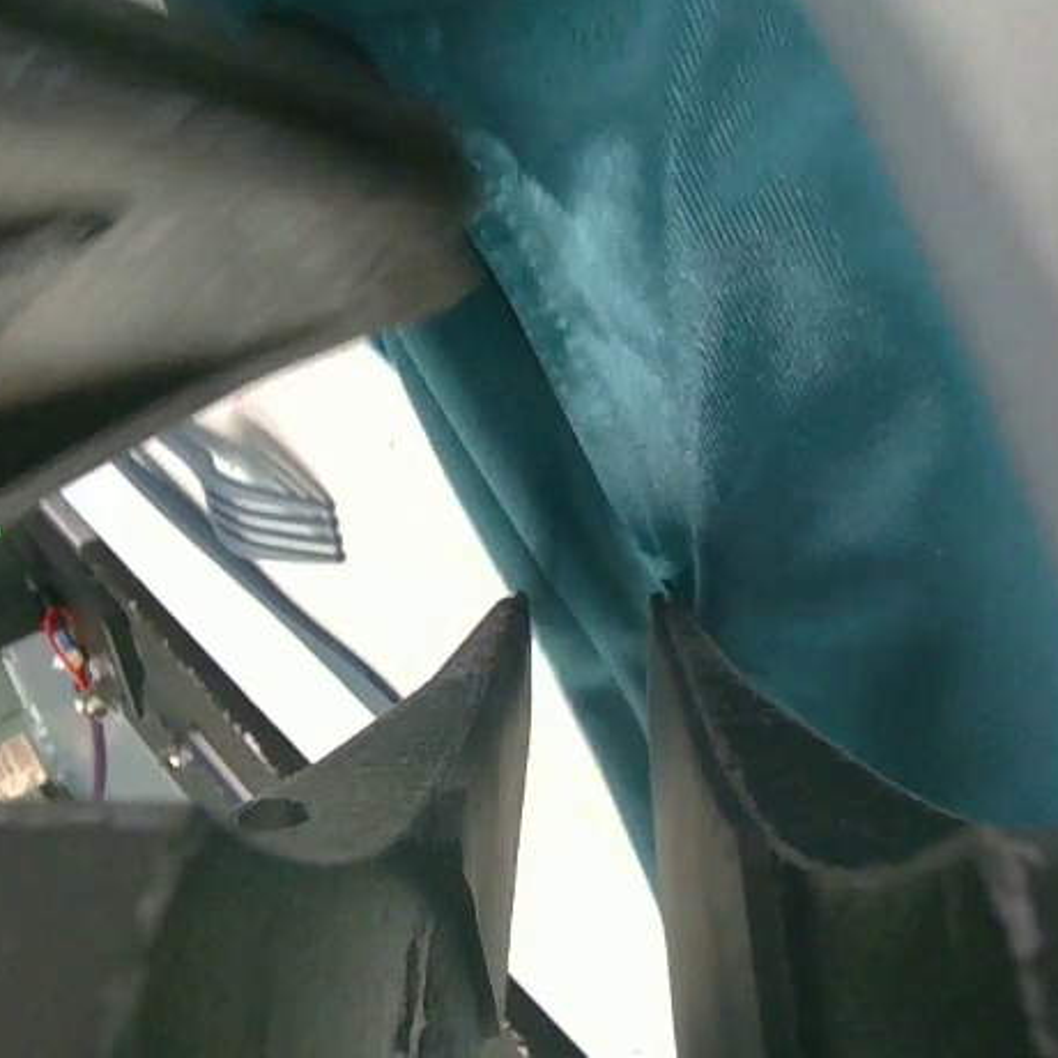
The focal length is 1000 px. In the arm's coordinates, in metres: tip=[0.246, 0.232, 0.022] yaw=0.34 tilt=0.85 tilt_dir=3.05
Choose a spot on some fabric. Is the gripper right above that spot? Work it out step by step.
Fabric: pixel (695, 396)
Going straight down, the gripper lands at: (610, 605)
Offset right in the picture ≈ 0.013 m
Offset up in the picture ≈ 0.040 m
Picture right, in the arm's axes = (cos(yaw), sin(yaw)) = (cos(0.34), sin(0.34)) = (0.943, 0.333)
Picture up, in the arm's axes = (-sin(yaw), cos(yaw)) = (-0.333, 0.943)
Move = offset right × picture right + offset up × picture up = 0.013 × (0.943, 0.333) + 0.040 × (-0.333, 0.943) = (-0.001, 0.042) m
Goal = tip + move = (0.246, 0.232) + (-0.001, 0.042) = (0.245, 0.274) m
Distance to move = √((-0.001)² + 0.042²) = 0.042 m
Lined up (within 0.02 m)? 0.042 ≥ 0.02, so no
